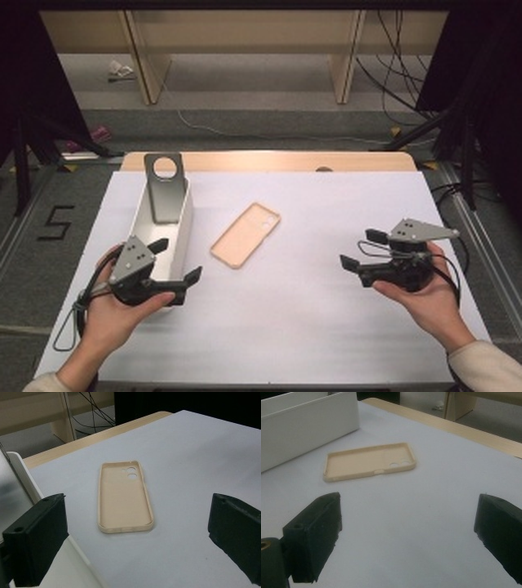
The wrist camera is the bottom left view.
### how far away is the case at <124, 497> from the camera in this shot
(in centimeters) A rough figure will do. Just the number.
30

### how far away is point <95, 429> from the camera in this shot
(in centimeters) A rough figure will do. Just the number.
210

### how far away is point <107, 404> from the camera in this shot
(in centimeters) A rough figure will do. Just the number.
177

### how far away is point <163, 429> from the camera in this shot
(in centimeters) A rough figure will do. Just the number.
52

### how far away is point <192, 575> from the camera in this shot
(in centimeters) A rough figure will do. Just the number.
21

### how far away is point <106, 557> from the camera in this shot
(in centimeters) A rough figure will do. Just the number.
22

